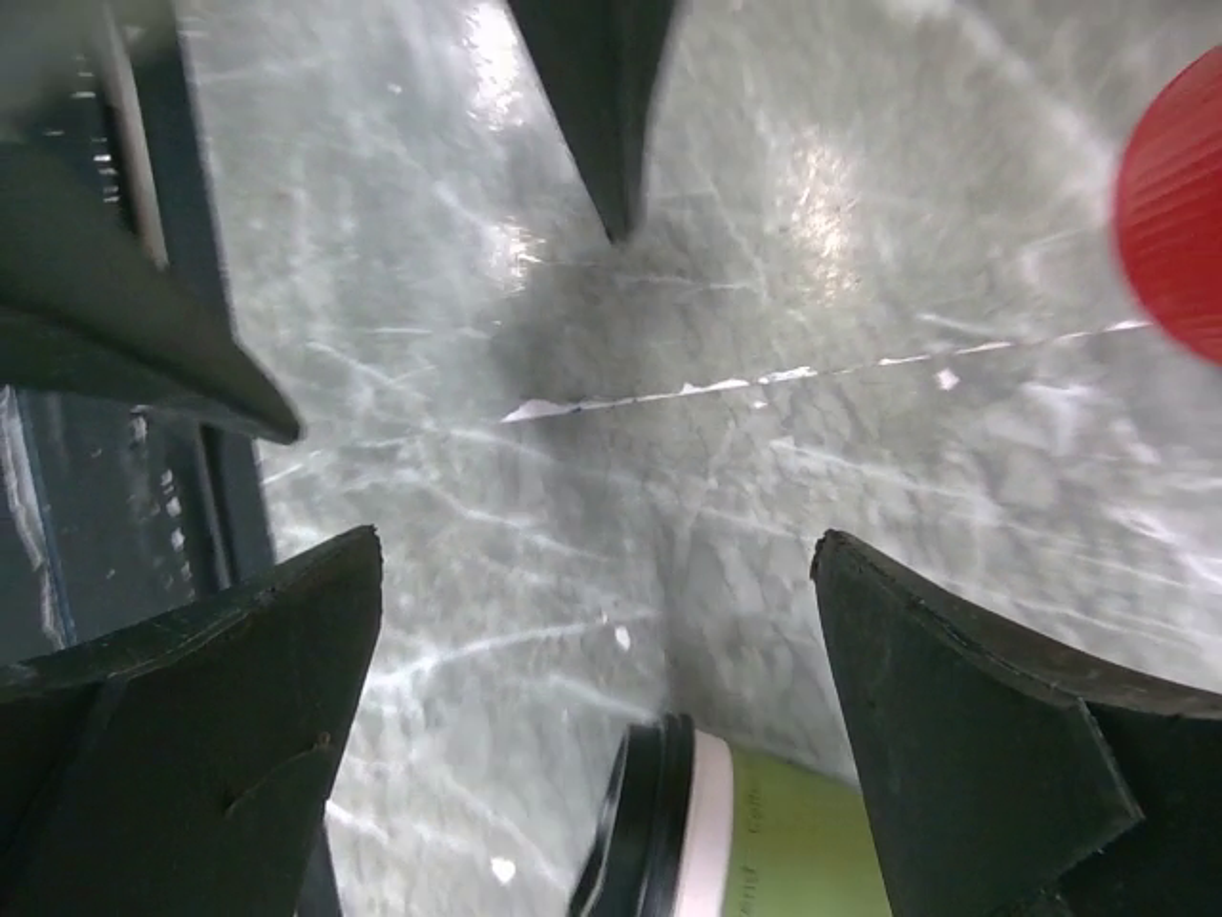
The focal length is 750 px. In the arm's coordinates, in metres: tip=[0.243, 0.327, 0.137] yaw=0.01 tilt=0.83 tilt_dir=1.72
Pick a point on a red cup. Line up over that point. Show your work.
Red cup: at (1169, 186)
Where the gripper would land: (663, 487)
Gap right in the image ≈ 0.146 m
Gap up in the image ≈ 0.091 m
Image right, in the arm's axes = (cos(yaw), sin(yaw)) = (cos(0.01), sin(0.01)) = (1.000, 0.010)
Image up, in the arm's axes = (-sin(yaw), cos(yaw)) = (-0.010, 1.000)
Move = gap right * image right + gap up * image up = 0.146 * (1.000, 0.010) + 0.091 * (-0.010, 1.000) = (0.145, 0.092) m
Target = tip + move = (0.243, 0.327) + (0.145, 0.092) = (0.388, 0.419) m
Distance to move = sqrt(0.145^2 + 0.092^2) = 0.172 m
Lined up before the move (within 0.02 m)? 0.172 >= 0.02, so no
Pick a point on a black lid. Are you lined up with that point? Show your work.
Black lid: at (631, 877)
Where the gripper would land: (663, 487)
Gap right in the image ≈ 0.000 m
Gap up in the image ≈ -0.096 m
Image right, in the arm's axes = (cos(yaw), sin(yaw)) = (cos(0.01), sin(0.01)) = (1.000, 0.010)
Image up, in the arm's axes = (-sin(yaw), cos(yaw)) = (-0.010, 1.000)
Move = gap right * image right + gap up * image up = 0.000 * (1.000, 0.010) + (-0.096) * (-0.010, 1.000) = (0.001, -0.096) m
Target = tip + move = (0.243, 0.327) + (0.001, -0.096) = (0.244, 0.231) m
Distance to move = sqrt(0.001^2 + (-0.096)^2) = 0.096 m
Lined up (within 0.02 m)? 0.096 >= 0.02, so no
